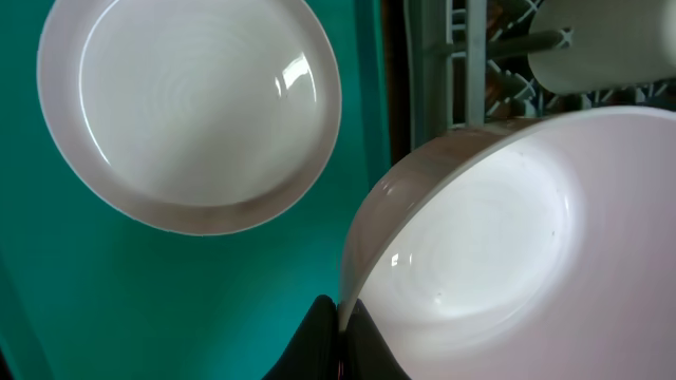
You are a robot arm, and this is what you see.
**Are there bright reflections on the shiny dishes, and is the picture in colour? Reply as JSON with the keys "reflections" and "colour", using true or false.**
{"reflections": true, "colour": true}

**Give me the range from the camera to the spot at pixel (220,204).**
255 millimetres

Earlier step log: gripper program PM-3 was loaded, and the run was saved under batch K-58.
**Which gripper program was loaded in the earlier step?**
The gripper program loaded was PM-3.

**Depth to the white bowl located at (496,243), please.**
120 millimetres

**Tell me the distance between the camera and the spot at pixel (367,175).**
277 millimetres

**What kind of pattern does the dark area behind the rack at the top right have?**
It has an open lattice pattern of crisscrossing light strips with dark gaps.

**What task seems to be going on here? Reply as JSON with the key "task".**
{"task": "moving a bowl between a dish rack and a green surface"}

